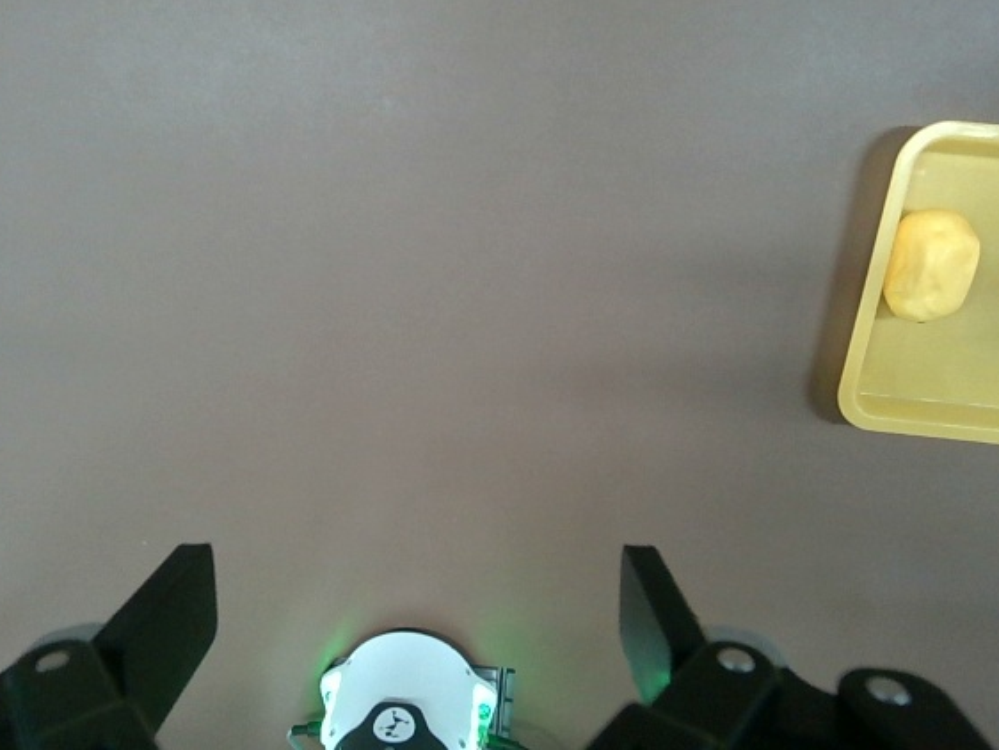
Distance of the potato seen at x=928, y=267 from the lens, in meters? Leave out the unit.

0.539

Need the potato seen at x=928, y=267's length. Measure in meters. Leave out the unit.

0.089

